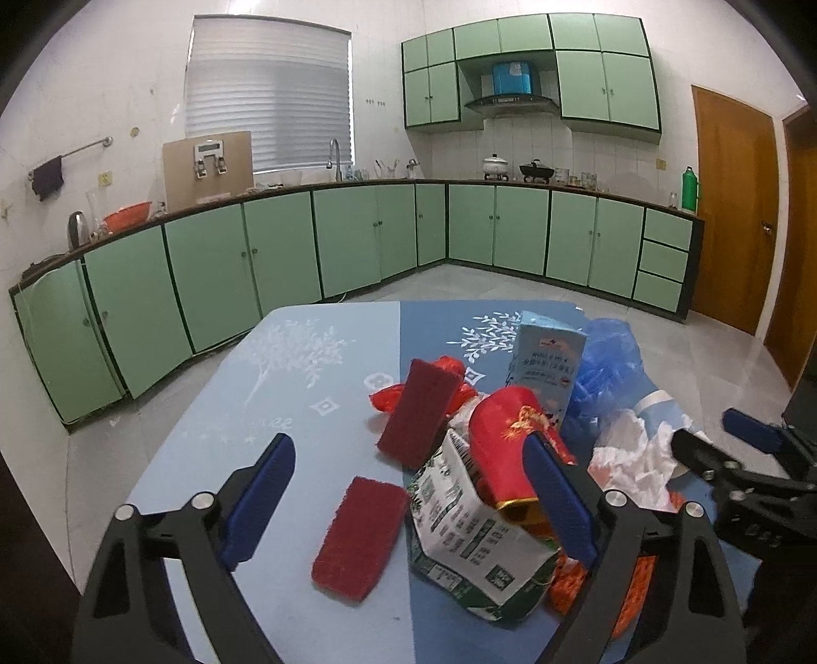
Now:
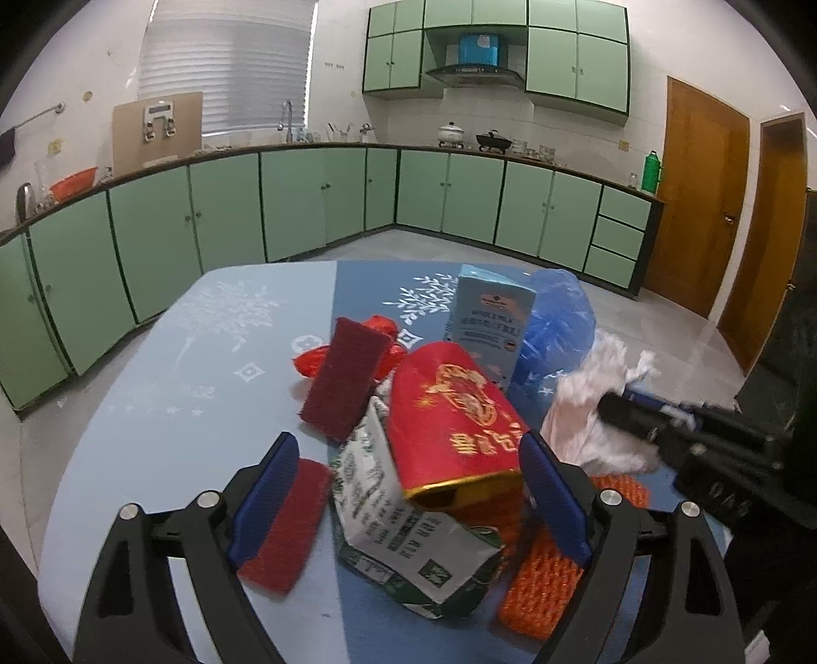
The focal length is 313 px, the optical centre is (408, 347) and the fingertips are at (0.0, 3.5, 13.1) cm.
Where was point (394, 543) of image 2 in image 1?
[467, 551]
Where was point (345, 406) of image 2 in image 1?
[419, 437]
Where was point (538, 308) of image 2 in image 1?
[592, 354]
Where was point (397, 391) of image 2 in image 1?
[481, 425]
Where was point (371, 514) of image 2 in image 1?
[450, 526]
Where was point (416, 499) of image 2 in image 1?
[499, 513]
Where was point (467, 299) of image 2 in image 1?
[528, 343]
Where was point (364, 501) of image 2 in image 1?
[443, 516]
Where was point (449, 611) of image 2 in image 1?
[508, 612]
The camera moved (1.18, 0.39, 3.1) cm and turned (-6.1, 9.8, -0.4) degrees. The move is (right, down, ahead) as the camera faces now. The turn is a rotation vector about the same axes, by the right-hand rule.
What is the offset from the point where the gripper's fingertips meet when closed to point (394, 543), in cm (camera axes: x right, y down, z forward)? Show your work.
Same point in image 1: (467, 551)
Lens distortion: too large to triangulate
Depth by eye ≈ 12.7 cm
Right of the camera ≈ -0.7 cm
Down from the camera ≈ 9.3 cm
Offset = (right, down, depth) − fingertips = (-0.7, 9.3, 12.7) − (0.0, 3.5, 13.1) = (-0.7, 5.8, -0.4) cm
Is that point where the fingertips would close? no
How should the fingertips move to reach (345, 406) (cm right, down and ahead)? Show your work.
Same point in image 1: (419, 437)
Lens distortion: too large to triangulate
Depth by eye ≈ 21.8 cm
Right of the camera = (x − centre x) × depth ÷ focal length = (345 − 408) × 21.8 ÷ 313 = -4.4 cm
Down from the camera = (y − centre y) × depth ÷ focal length = (406 − 347) × 21.8 ÷ 313 = 4.1 cm
Offset = (right, down, depth) − fingertips = (-4.4, 4.1, 21.8) − (0.0, 3.5, 13.1) = (-4.4, 0.6, 8.7) cm
Is that point where the fingertips would close? no
